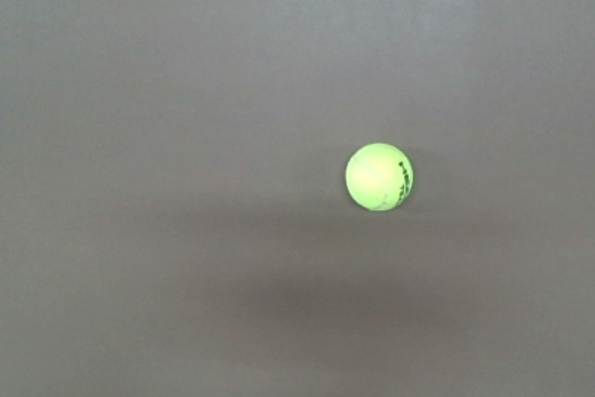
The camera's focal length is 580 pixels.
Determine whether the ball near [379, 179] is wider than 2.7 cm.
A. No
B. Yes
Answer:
B. Yes
